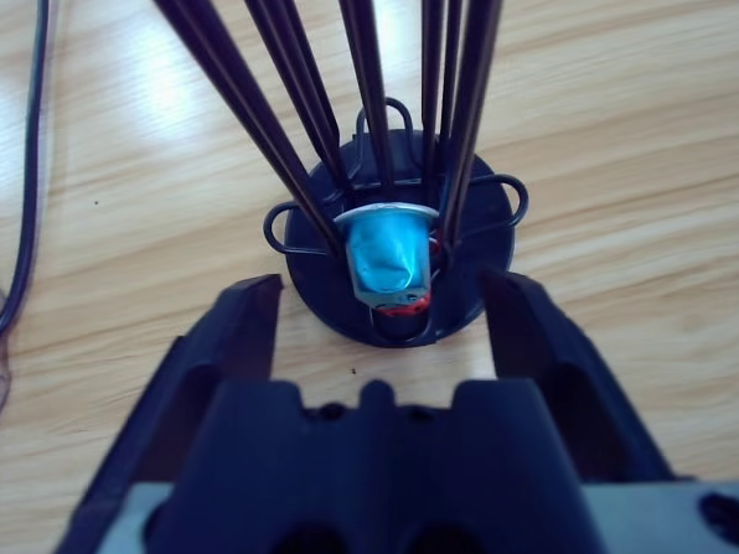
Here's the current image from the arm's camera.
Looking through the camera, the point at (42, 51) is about 244 mm away.
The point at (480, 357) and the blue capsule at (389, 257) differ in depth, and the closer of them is the blue capsule at (389, 257).
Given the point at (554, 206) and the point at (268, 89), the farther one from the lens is the point at (268, 89).
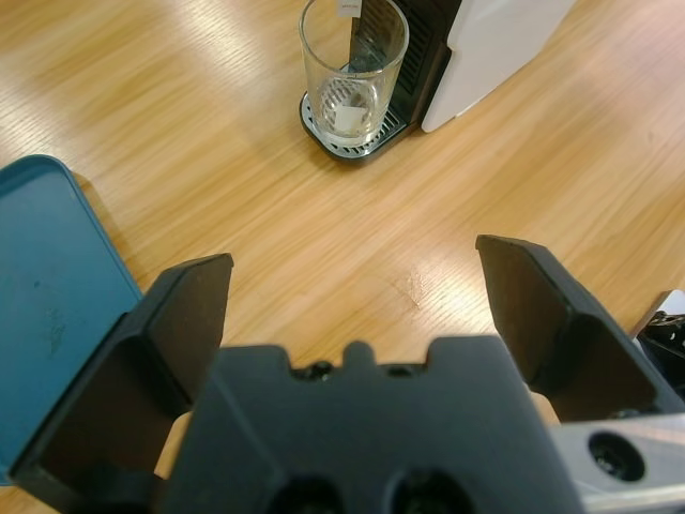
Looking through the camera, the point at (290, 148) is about 305 mm away.
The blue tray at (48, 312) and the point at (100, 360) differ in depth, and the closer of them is the point at (100, 360).
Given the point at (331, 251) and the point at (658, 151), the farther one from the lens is the point at (658, 151).
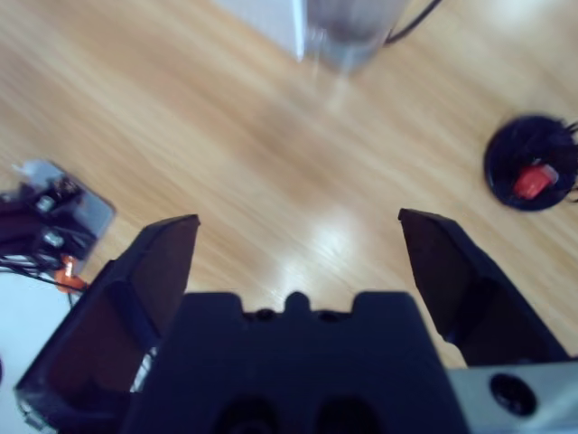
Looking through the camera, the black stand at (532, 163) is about 287 mm away.
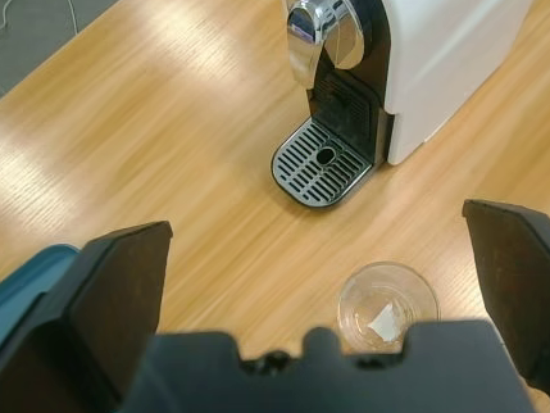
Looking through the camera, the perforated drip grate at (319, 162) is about 373 mm away.
